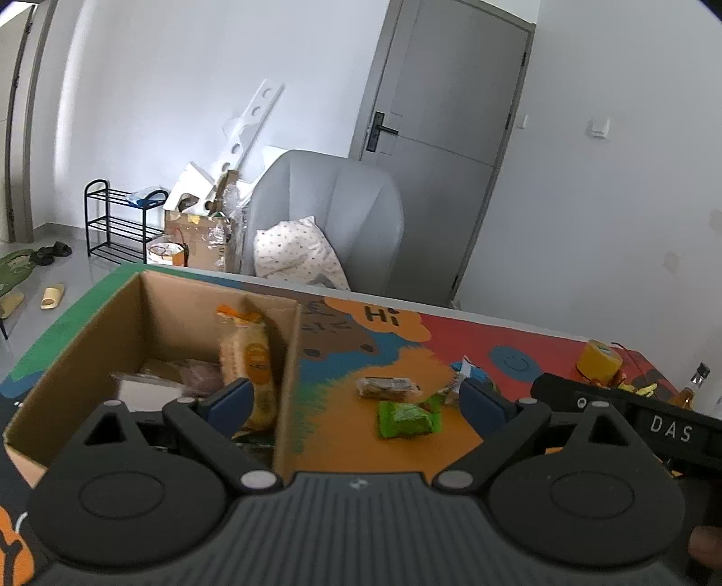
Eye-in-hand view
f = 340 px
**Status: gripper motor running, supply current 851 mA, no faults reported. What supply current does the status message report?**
851 mA

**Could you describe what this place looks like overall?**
A colourful tabletop holds an open box and some scattered small packets, with black gripper parts in the foreground. Behind it are a grey chair with a patterned cushion, a closed grey door and pale walls. A black rack and some footwear sit on the floor to the left.

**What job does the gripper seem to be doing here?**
It seems to be sorting or packing small packets between the table and the box.

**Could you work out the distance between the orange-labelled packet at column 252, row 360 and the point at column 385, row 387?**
152 millimetres.

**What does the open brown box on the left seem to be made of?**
It looks like it is made of cardboard.

